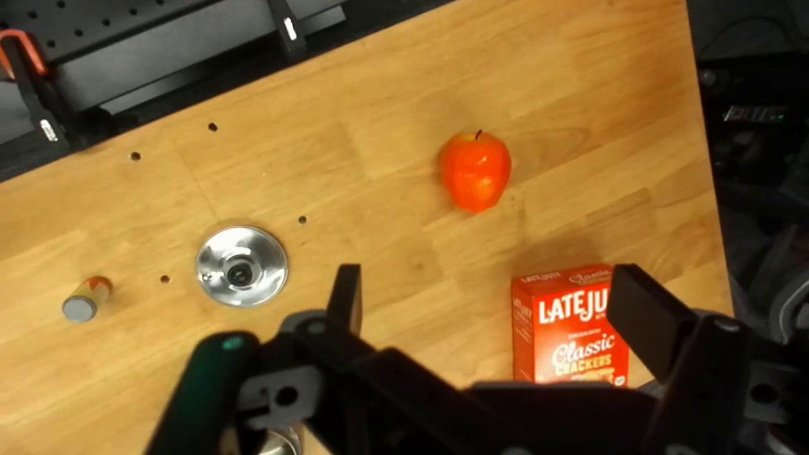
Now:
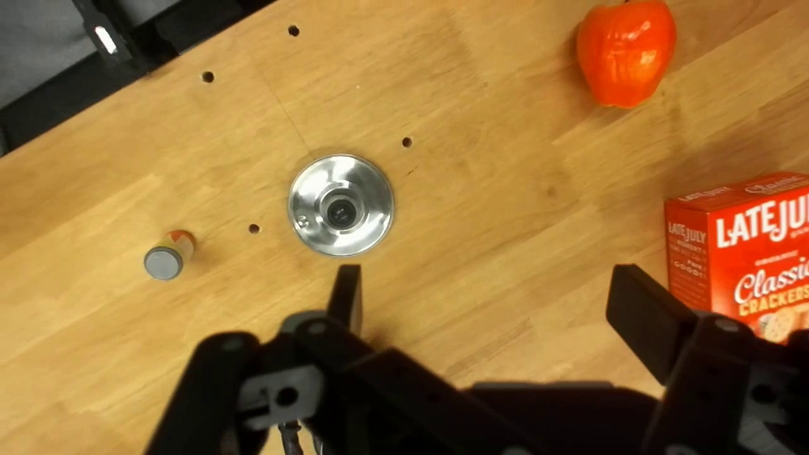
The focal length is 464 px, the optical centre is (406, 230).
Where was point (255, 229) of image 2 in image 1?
[166, 279]
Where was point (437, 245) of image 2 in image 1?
[322, 302]
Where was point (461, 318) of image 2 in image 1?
hidden
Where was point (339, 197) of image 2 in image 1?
[240, 261]
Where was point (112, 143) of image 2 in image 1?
[44, 202]
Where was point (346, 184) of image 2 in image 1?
[247, 251]
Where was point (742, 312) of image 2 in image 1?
[557, 372]
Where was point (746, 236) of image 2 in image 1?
[561, 316]
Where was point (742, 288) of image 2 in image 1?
[558, 354]
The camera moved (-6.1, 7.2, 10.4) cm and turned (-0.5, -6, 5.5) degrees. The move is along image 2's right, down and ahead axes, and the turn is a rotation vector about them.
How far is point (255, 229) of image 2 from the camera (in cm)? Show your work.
Match in image 1: (166, 279)
Lens distortion: small
Without the rotation = (166, 279) rotated by (0.5, 6, -5.5) degrees = (230, 292)
Parallax in y = 292 - 229 = 63 px
Pixels from centre = 292 - 230 = 62 px
Depth = (focal length × move down - pixels from centre × move ahead) / parallax = (464 × 7.2 - 62 × 10.4) / 63 = (3340.8 - 644.8) / 63 = 2696 / 63 = 42.8 cm
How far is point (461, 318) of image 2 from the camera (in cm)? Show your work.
Match in image 1: hidden, so can't triangulate
Depth ≈ 47.2 cm
